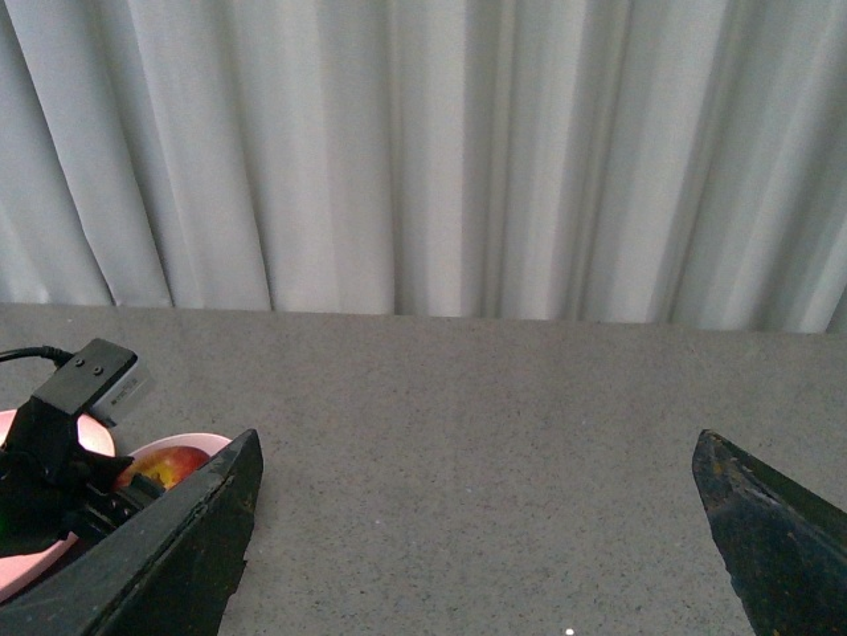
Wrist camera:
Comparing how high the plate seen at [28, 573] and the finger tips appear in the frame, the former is lower.
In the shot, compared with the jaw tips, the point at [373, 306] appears higher.
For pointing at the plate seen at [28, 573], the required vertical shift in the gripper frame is down.
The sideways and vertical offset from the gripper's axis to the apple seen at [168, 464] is 22 cm left and 24 cm down.
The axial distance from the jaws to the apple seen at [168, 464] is 23 cm.
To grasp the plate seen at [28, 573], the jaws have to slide left.
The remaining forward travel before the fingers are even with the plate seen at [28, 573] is 15 cm.
